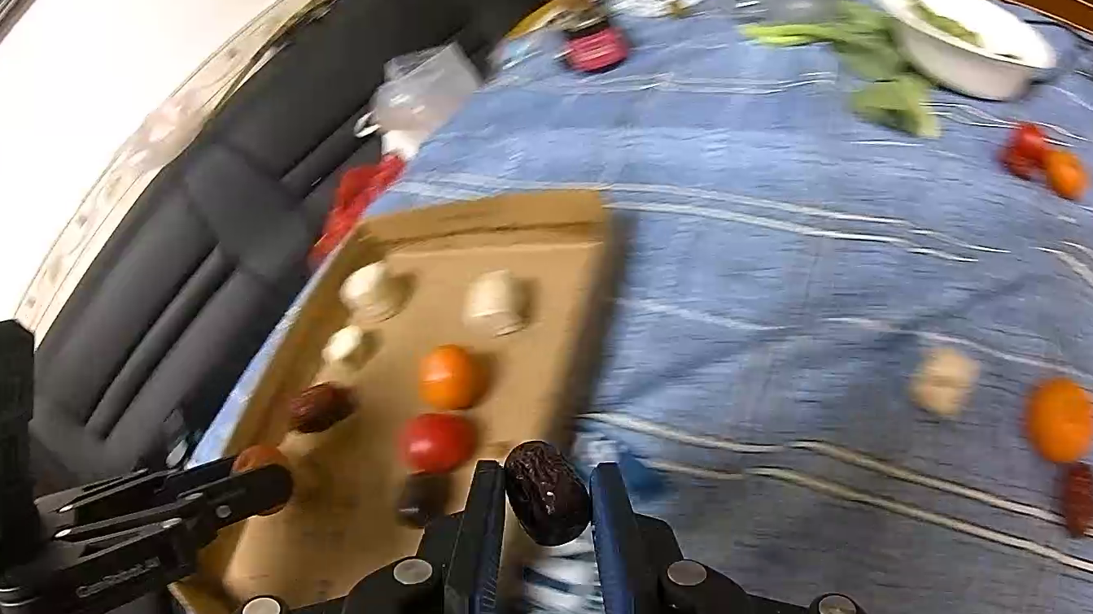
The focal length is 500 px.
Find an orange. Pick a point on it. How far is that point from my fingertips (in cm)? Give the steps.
Where the fingertips would meet: pixel (544, 482), depth: about 12.9 cm
Orange: pixel (451, 381), depth: about 24.2 cm
Ahead = object depth - fingertip depth = 24.2 - 12.9 = 11.3 cm
Right of the fingertips: about -4.5 cm
Down from the fingertips: about -1.9 cm
Total distance = sqrt(ahead^2 + right^2 + down^2) = sqrt(11.3^2 + (-4.5)^2 + (-1.9)^2) = 12.3 cm
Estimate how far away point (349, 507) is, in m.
0.253
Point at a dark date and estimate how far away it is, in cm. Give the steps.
Location: (546, 490)
Edge pixels: (515, 448), (575, 538)
Size in pixels = sqrt((575 - 515)^2 + (538 - 448)^2) = 108 px
Real size: about 2.7 cm
Distance = focal length * real size / size in pixels = 500 * 2.7 / 108 = 12.5 cm
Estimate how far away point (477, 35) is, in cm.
106.8
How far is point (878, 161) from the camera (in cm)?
23.9
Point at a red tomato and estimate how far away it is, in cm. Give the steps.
Location: (437, 443)
Edge pixels: (400, 443), (475, 443)
Size in pixels = 475 - 400 = 75 px
Real size: about 3.7 cm
Distance = focal length * real size / size in pixels = 500 * 3.7 / 75 = 24.7 cm
